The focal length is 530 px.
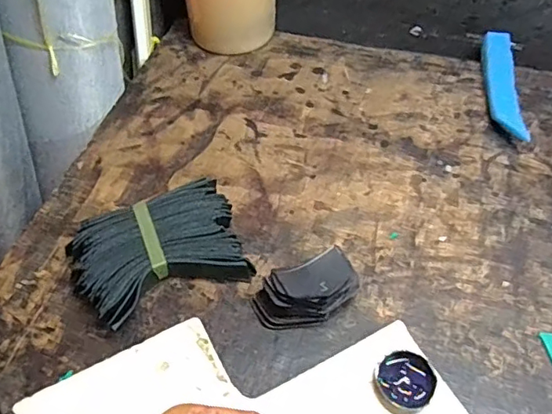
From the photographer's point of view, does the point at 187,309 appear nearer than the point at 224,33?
Yes

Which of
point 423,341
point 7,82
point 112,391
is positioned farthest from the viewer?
point 7,82

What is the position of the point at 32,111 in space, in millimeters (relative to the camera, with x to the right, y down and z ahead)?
(-270, -105, 576)

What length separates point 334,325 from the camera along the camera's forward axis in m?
0.44

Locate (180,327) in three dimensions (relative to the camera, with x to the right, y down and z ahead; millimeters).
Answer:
(-74, 93, 412)

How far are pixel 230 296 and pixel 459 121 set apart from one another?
32.2 cm

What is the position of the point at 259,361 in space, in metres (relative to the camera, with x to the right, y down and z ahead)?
(-0.014, 0.122, 0.425)

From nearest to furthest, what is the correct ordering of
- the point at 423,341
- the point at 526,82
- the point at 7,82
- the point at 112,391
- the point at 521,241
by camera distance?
the point at 112,391 → the point at 423,341 → the point at 521,241 → the point at 7,82 → the point at 526,82

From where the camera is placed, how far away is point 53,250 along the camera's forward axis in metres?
0.48

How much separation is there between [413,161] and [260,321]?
0.774 feet

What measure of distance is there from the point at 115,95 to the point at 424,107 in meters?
0.35

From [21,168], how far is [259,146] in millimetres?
277

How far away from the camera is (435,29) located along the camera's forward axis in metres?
0.69

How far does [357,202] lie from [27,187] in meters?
0.38

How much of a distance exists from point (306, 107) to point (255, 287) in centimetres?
24.0

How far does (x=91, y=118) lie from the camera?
1.942ft

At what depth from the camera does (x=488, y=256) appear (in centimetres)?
48.4

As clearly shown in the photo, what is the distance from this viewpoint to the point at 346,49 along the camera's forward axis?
26.65 inches

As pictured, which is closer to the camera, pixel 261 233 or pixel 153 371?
pixel 153 371

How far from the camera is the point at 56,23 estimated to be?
1.698 feet

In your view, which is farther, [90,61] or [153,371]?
[90,61]

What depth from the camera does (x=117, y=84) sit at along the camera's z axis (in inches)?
23.51

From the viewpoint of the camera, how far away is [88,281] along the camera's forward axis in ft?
1.43
